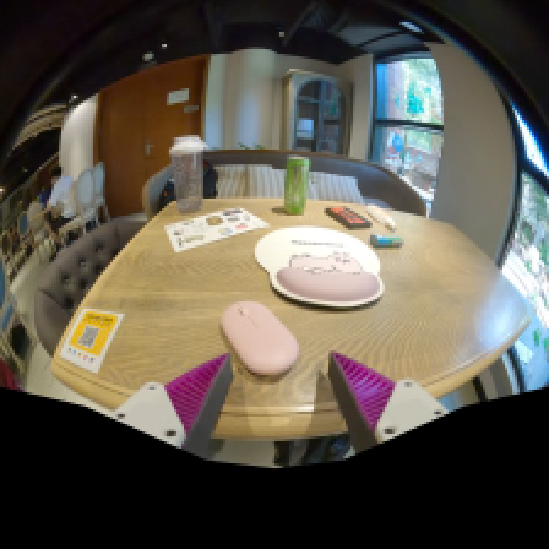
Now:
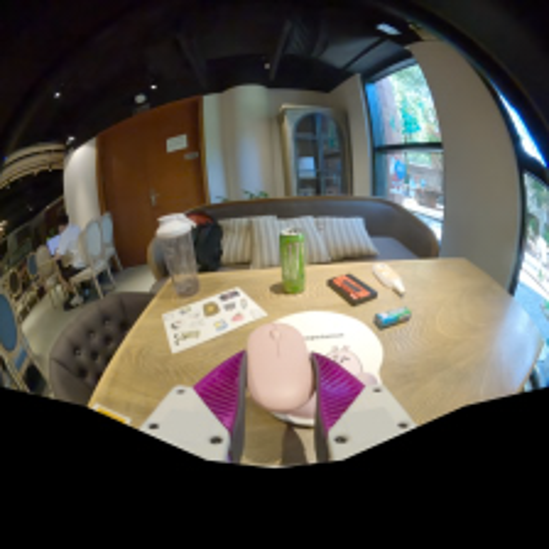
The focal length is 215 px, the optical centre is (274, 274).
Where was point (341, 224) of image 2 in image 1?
[335, 180]
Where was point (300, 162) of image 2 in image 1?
[299, 123]
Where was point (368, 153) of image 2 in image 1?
[369, 124]
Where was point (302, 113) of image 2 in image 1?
[308, 79]
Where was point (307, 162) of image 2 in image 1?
[306, 124]
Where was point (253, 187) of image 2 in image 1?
[250, 141]
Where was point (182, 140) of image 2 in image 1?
[184, 94]
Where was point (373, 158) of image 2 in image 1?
[373, 129]
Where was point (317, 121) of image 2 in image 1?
[322, 88]
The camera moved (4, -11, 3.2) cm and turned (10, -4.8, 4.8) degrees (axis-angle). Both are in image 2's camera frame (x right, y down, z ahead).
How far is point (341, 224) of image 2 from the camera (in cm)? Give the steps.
Match in image 1: (335, 180)
Lens distortion: too large to triangulate
Depth by eye ≈ 137.5 cm
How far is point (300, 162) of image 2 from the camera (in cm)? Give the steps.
Match in image 1: (299, 123)
Lens distortion: too large to triangulate
Depth by eye ≈ 232.5 cm
